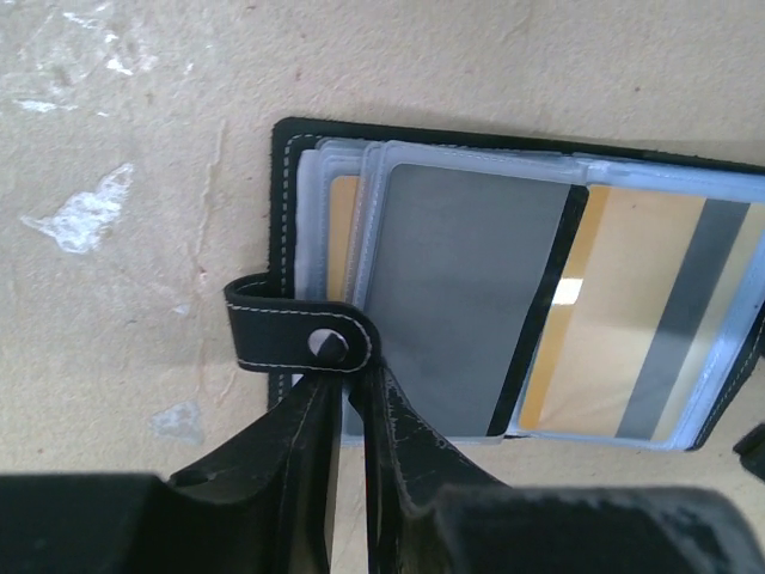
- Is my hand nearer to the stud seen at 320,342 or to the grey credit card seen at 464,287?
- The stud
